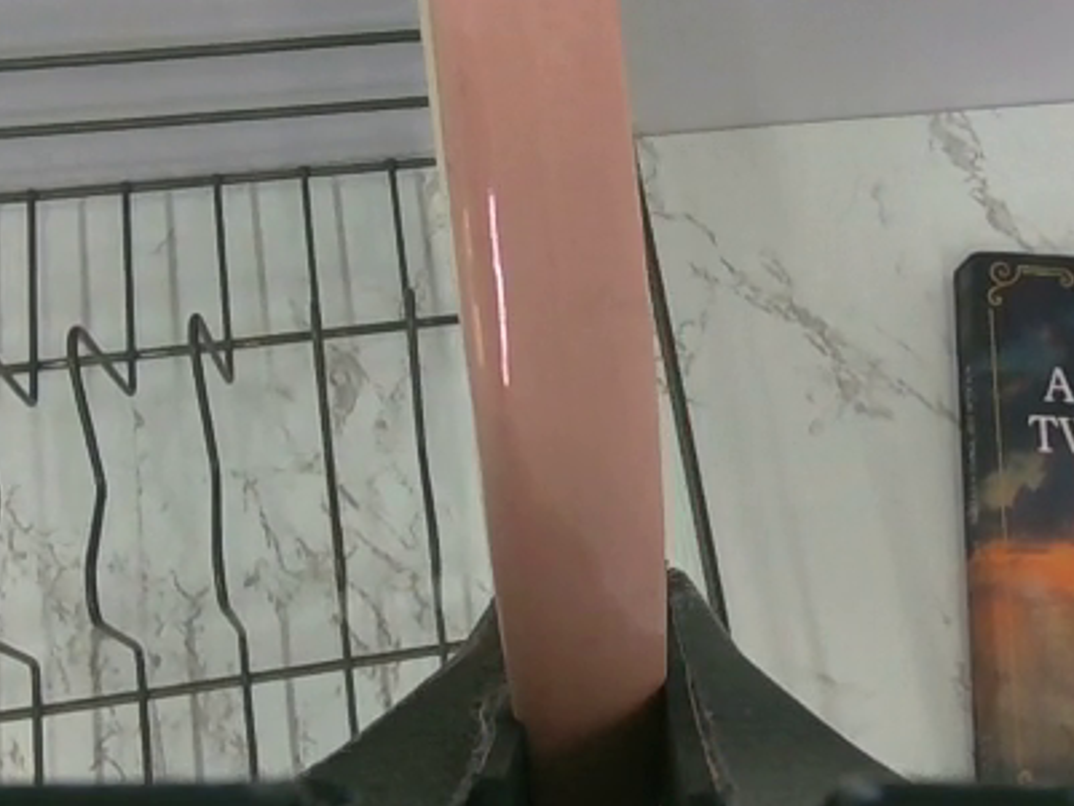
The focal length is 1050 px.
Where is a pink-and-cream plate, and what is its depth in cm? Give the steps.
Pixel: (526, 282)
Endpoints: (470, 369), (654, 347)
Size in pixels = sqrt((654 - 470)^2 + (369 - 347)^2) = 185 px
Physical size ≈ 1.5 cm
Distance from the camera = focal length * physical size / size in pixels = 1050 * 1.5 / 185 = 8.5 cm
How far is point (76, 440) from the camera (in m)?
0.354
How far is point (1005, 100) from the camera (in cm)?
42.7
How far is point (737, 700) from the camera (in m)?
0.095
